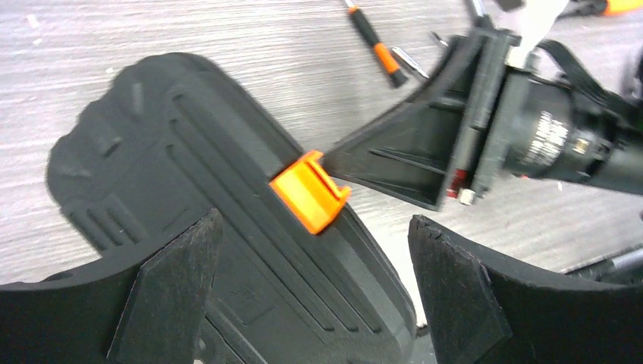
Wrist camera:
Straight-line range from the fingertips to the smaller screwdriver at pixel (360, 22): 269 millimeters.
